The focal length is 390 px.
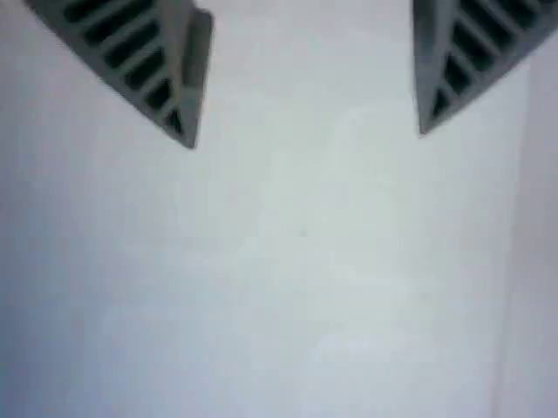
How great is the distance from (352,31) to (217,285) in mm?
206

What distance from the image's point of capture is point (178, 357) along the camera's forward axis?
261 mm

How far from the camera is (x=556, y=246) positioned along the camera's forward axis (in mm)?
259

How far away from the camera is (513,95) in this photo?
277mm

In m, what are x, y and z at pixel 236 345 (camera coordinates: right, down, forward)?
(-0.028, 0.090, 0.260)

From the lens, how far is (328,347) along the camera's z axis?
0.26 metres

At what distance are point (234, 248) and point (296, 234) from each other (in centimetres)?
4.3

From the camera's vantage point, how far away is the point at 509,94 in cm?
27.7

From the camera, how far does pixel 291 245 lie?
0.27m

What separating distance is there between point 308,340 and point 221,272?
0.240ft

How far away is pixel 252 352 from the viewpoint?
25.8cm

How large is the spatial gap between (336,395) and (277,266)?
8.9 centimetres

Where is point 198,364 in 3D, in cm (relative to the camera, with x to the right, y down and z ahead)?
(-5.3, 10.2, 25.9)

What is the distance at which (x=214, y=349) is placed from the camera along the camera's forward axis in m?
0.26
